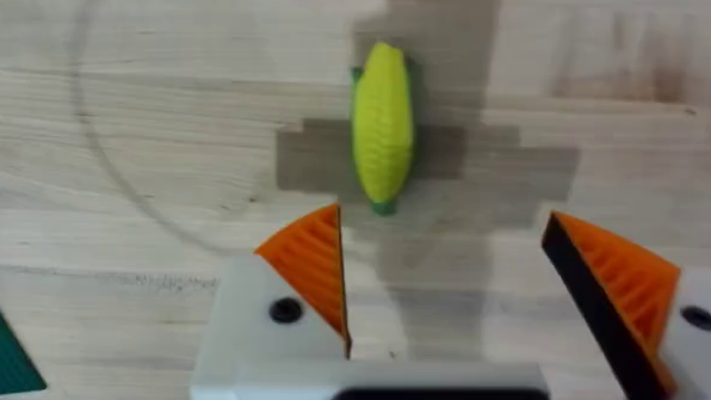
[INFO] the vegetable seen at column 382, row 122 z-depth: 23.0 centimetres
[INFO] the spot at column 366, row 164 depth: 24.0 centimetres
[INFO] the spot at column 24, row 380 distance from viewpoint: 34.8 centimetres
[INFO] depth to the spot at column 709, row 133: 26.3 centimetres
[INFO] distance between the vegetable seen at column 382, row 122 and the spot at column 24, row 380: 36.5 centimetres
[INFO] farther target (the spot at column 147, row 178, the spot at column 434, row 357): the spot at column 434, row 357
